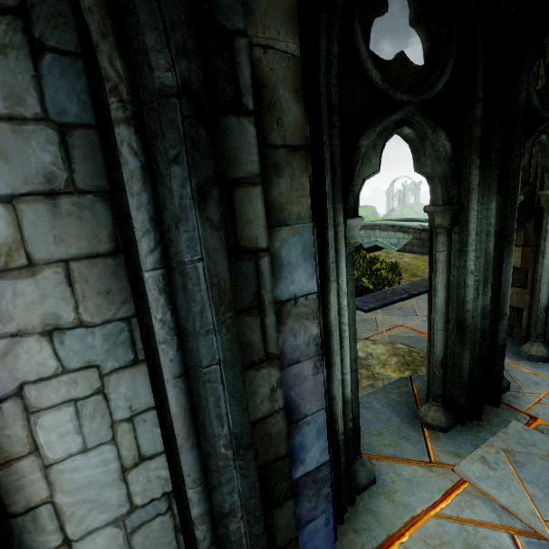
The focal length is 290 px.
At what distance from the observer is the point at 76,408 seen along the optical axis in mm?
1081

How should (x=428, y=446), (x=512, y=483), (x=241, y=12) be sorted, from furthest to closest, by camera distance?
(x=428, y=446), (x=512, y=483), (x=241, y=12)

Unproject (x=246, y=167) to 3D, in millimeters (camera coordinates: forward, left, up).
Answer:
(1140, 109, 423)

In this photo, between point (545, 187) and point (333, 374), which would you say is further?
point (545, 187)

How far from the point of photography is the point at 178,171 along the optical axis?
102 cm

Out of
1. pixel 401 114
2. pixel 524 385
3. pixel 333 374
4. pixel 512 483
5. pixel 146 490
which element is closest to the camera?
pixel 146 490

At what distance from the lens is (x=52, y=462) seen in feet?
3.48

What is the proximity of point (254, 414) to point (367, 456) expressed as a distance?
1.99 m

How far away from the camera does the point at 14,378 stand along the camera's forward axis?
3.20 feet

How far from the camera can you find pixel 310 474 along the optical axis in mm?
1622

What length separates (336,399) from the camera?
194 cm

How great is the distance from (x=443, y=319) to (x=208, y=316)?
2.46 metres

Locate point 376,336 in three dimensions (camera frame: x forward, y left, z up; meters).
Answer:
(5.09, -1.78, -1.08)

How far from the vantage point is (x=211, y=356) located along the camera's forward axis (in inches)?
46.8

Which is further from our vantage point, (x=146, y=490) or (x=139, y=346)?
(x=146, y=490)

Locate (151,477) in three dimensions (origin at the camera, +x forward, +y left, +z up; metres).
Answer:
(1.26, 0.54, -0.89)

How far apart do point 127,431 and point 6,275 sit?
733 millimetres

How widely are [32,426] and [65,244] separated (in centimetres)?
66

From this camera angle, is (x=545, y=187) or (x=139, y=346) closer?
(x=139, y=346)

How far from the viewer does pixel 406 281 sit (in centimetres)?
862

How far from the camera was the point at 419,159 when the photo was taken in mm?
2320

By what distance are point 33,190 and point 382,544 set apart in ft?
9.33

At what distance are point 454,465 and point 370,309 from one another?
379cm
